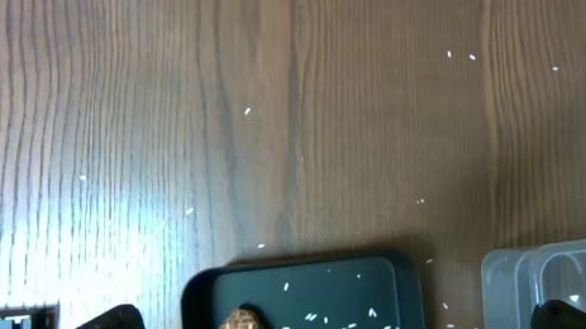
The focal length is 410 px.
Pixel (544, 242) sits 37 centimeters from the camera.
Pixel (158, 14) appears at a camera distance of 39 centimeters.
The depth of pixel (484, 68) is 40 centimeters.
